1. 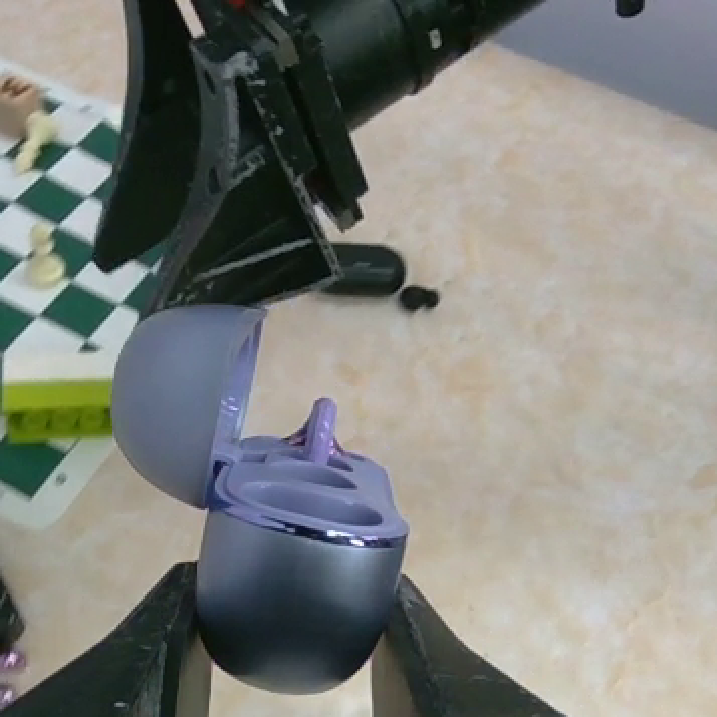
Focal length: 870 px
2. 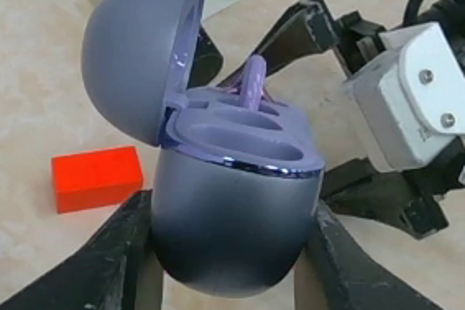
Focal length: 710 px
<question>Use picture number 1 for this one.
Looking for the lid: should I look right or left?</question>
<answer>left</answer>
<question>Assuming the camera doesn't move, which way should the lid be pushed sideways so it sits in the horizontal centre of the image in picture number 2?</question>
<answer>right</answer>
